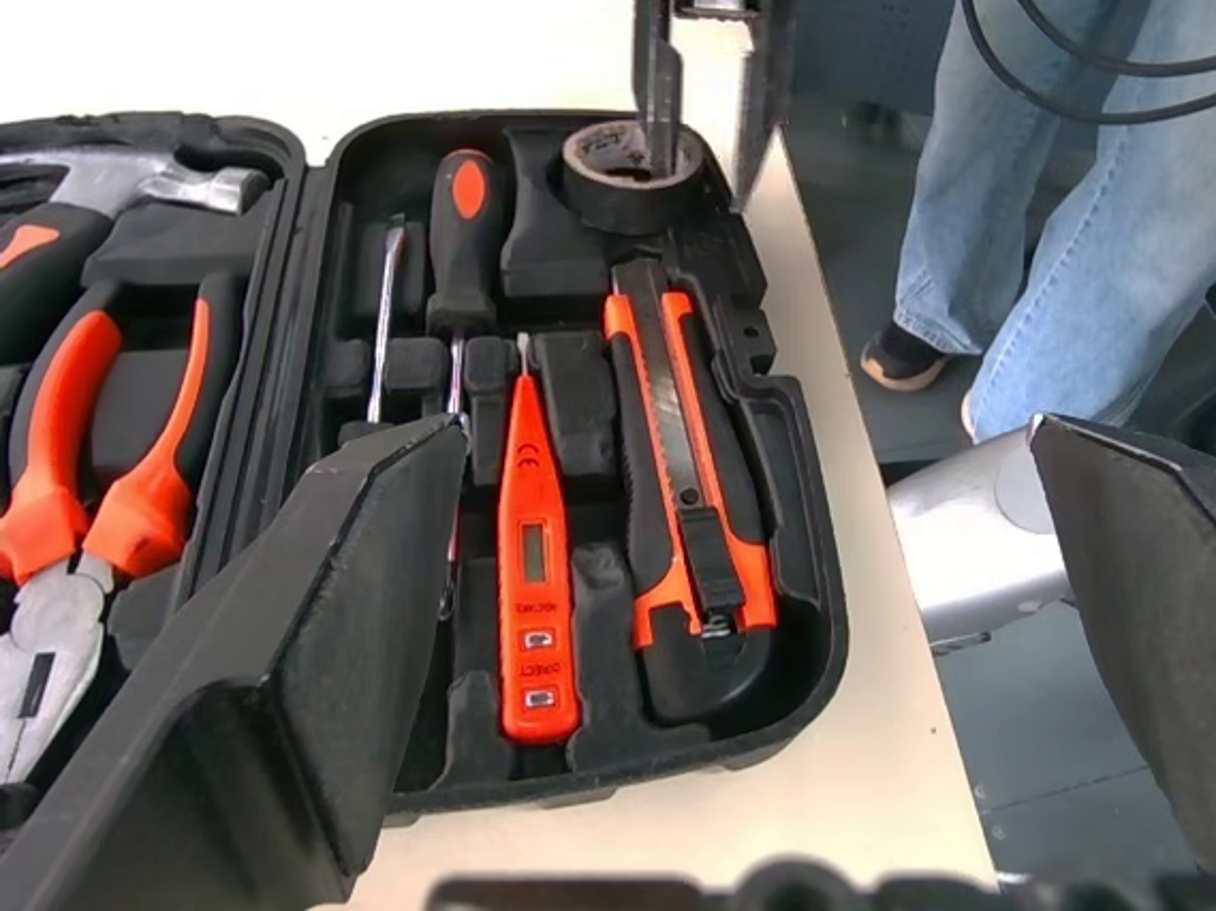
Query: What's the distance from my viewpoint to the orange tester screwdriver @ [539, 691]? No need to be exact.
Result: about 19 centimeters
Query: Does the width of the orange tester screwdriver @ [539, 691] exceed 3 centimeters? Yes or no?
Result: no
